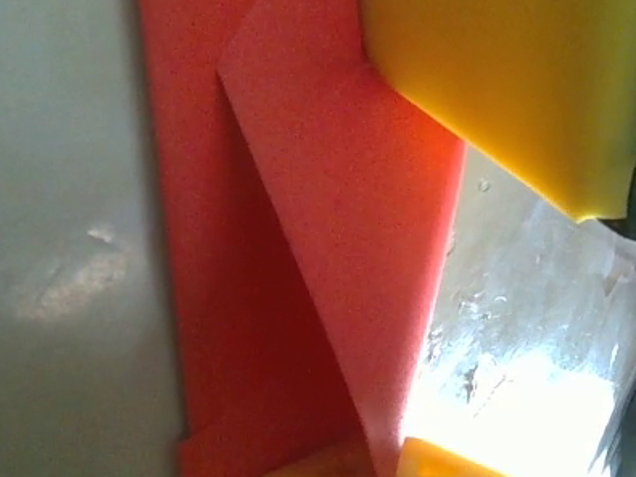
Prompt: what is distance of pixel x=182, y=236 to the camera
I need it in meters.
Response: 0.066 m.

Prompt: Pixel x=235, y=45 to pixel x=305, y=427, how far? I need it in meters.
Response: 0.048 m.

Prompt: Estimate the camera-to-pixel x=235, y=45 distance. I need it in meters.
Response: 0.066 m.

